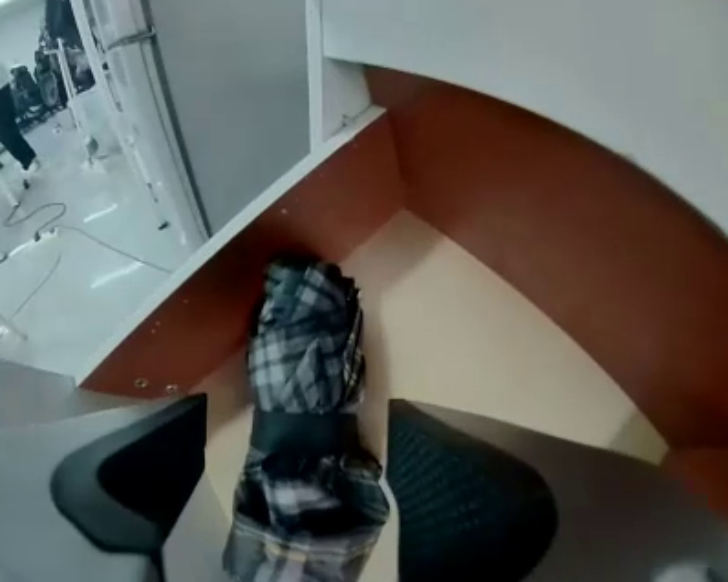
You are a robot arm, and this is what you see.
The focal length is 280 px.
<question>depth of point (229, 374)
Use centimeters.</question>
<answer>~20.9 centimeters</answer>
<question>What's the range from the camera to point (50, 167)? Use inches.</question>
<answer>~42.3 inches</answer>
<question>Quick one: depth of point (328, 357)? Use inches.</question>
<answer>~5.9 inches</answer>
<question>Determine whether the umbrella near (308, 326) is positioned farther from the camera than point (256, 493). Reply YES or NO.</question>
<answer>YES</answer>
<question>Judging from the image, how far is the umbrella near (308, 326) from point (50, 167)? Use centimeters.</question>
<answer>~252.5 centimeters</answer>
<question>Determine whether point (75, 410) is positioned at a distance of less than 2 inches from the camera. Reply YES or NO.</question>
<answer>NO</answer>
